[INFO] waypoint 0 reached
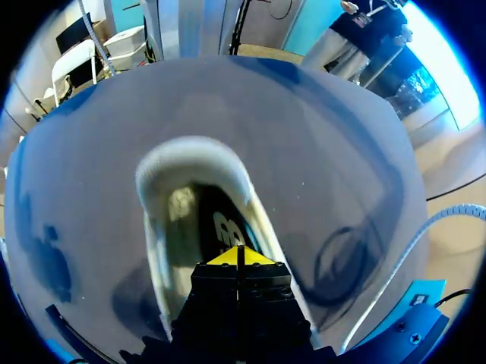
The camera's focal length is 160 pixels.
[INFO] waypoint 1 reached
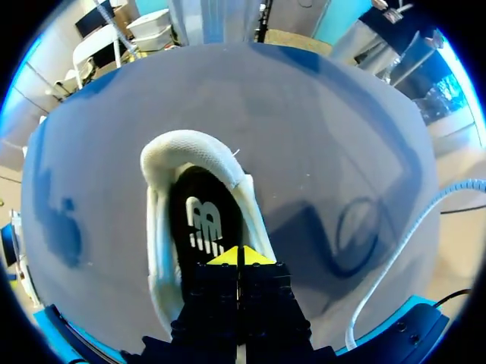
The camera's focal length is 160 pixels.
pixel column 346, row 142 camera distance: 201 millimetres.
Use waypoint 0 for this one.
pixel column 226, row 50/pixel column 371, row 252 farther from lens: Pixel column 226, row 50.
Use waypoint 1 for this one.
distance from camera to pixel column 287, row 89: 207 millimetres.
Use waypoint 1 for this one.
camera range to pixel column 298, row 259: 172 millimetres.
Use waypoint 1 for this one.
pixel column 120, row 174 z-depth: 174 millimetres.
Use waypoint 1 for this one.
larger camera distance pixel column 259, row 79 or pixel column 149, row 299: Pixel column 259, row 79.
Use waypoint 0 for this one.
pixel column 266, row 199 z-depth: 179 millimetres.
